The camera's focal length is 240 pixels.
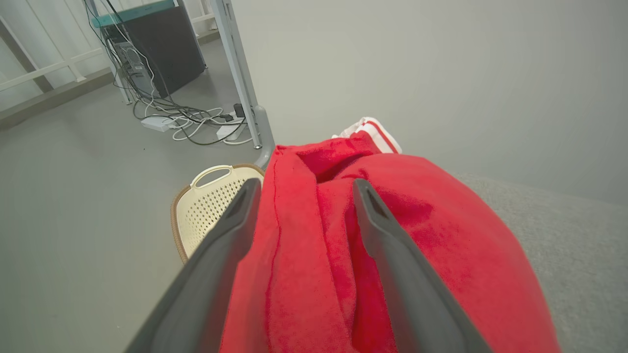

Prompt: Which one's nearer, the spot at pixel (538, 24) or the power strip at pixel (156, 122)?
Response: The spot at pixel (538, 24), I think.

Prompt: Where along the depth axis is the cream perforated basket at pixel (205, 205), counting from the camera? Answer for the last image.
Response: It's 63.1 cm away.

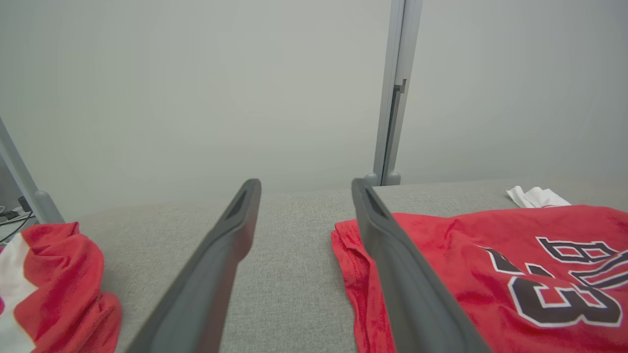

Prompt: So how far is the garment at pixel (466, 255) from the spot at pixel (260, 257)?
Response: Best guess: 20.5 cm.

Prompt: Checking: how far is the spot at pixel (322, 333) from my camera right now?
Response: 19.1 cm, roughly.

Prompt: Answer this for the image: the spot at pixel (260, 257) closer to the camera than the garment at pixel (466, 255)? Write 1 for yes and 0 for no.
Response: 0

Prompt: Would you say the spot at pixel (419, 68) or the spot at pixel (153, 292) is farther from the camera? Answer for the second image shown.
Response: The spot at pixel (419, 68) is further.

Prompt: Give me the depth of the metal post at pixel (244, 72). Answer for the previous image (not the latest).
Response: Roughly 69.4 cm.

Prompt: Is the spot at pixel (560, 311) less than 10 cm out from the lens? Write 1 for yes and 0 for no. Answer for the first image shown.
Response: 0

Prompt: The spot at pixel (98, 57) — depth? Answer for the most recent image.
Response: Maybe 51.8 cm.

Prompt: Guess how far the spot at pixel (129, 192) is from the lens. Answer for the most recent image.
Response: About 68.0 cm from the camera.

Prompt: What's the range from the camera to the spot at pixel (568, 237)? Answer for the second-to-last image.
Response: I'd say 18.8 cm.

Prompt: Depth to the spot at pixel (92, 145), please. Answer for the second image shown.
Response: Close to 60.9 cm.

